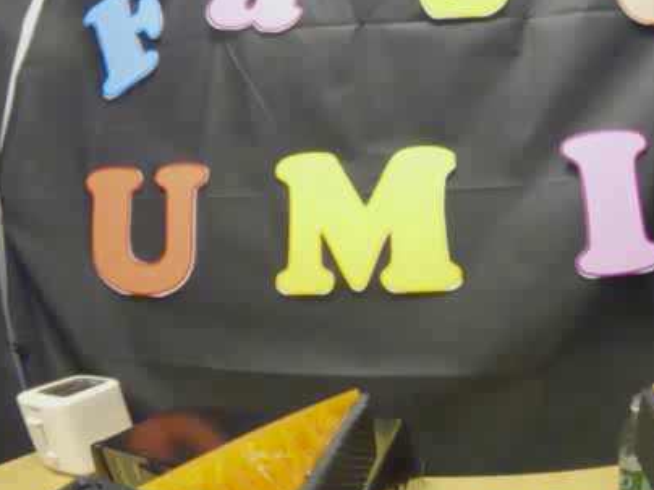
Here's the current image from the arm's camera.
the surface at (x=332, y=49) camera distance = 101.1 cm
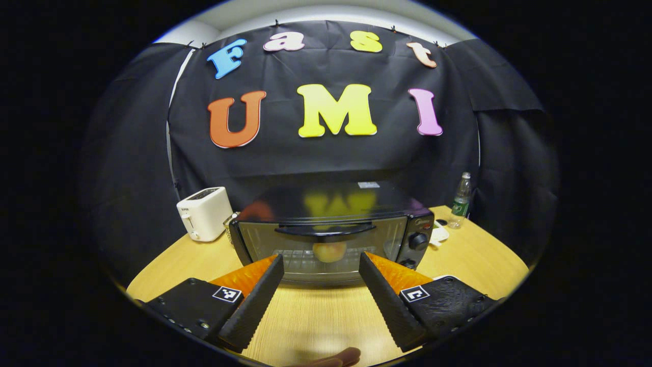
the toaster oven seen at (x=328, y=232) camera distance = 18.4 cm
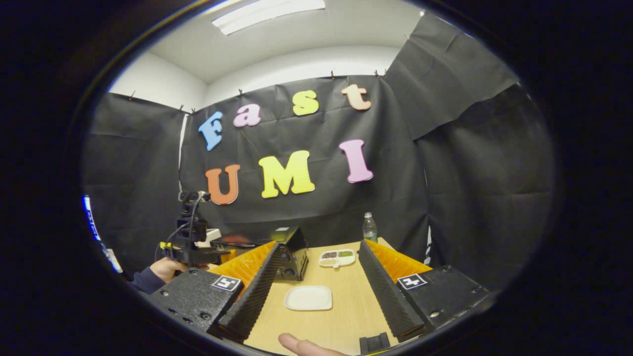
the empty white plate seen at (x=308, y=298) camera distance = 36.8 cm
